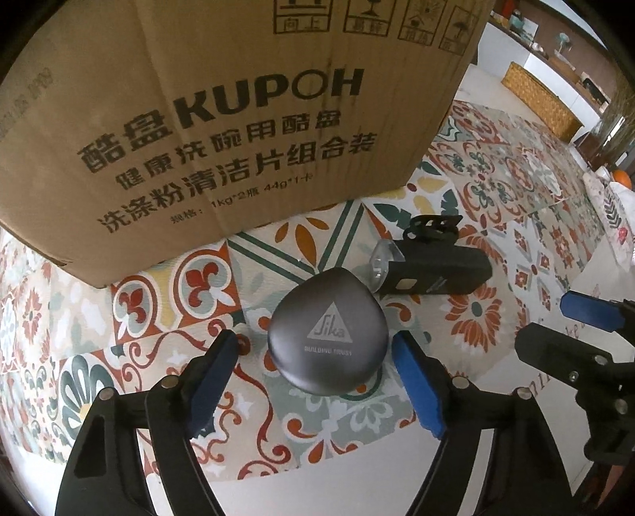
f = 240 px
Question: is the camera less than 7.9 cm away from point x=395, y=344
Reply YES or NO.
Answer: NO

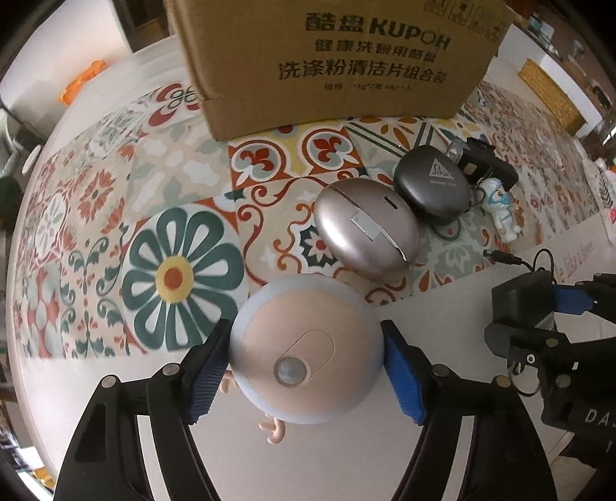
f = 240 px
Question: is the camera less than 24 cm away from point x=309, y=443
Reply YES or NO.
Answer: YES

